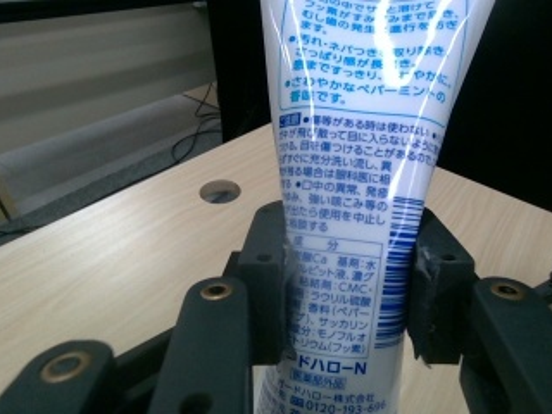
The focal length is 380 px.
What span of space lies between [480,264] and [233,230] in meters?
0.26

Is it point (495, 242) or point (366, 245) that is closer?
point (366, 245)

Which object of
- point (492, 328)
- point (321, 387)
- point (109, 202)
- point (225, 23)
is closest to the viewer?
point (492, 328)

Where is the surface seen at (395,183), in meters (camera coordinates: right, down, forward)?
(0.025, -0.005, 0.077)

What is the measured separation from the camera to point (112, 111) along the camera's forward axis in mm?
1577

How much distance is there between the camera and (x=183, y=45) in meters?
1.70

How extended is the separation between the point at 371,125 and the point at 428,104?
0.01 metres

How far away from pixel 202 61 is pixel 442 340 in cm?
194.1

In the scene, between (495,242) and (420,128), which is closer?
(420,128)

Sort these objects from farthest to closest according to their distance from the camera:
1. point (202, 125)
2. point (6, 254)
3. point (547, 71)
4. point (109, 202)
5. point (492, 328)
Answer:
point (202, 125) > point (547, 71) > point (109, 202) > point (6, 254) > point (492, 328)

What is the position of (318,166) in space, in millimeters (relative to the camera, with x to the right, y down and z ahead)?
(9, -8, 78)

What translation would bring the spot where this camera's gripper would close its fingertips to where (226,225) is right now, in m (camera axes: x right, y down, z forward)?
(-0.072, 0.012, 0.306)

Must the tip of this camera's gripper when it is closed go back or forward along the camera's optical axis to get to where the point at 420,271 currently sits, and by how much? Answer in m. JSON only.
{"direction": "back", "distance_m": 0.034}

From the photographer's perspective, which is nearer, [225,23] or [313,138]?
[313,138]

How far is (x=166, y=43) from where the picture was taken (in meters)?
1.62

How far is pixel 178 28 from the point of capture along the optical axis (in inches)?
64.35

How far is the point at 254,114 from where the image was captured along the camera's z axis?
4.707ft

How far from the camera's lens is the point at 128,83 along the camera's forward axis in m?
1.57

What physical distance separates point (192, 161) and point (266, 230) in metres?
0.45

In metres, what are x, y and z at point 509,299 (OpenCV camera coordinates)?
(0.042, 0.017, 0.064)

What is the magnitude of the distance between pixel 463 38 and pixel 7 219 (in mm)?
1729

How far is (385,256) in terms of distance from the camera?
79 millimetres

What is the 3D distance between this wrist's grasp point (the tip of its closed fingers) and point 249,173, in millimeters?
394

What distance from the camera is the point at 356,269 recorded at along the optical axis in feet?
0.26

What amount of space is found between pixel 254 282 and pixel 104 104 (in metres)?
1.66

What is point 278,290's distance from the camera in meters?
0.08

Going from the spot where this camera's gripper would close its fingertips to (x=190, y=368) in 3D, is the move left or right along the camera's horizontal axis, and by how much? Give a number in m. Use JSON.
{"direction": "left", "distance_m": 0.030}
